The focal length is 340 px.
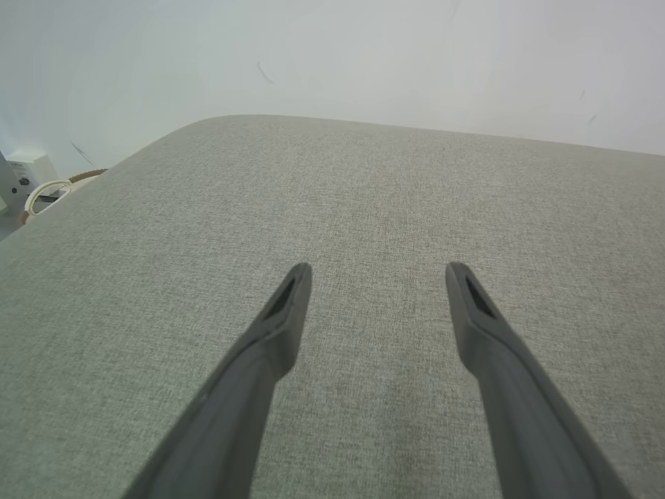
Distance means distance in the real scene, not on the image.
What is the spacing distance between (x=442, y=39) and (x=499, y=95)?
4.76 inches

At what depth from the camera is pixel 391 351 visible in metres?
0.17

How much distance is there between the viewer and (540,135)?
50.3 cm

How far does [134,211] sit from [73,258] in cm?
5.3

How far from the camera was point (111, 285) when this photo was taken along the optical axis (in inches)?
8.29

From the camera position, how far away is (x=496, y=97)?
486 millimetres

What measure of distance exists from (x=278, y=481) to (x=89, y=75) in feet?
2.40

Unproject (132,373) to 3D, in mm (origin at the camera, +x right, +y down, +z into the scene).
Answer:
(-95, 59, 171)

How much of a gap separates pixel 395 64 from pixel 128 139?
0.52 meters

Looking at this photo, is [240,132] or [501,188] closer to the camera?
[501,188]

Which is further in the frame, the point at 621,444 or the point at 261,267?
the point at 261,267

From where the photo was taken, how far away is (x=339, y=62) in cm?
50.7

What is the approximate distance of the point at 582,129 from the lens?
0.48 metres

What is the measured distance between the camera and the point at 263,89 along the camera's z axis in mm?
558

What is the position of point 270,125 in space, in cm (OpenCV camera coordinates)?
(-7.2, -14.4, 40.2)

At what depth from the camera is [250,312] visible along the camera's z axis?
7.46 inches

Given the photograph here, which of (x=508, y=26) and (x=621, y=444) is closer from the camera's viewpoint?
(x=621, y=444)
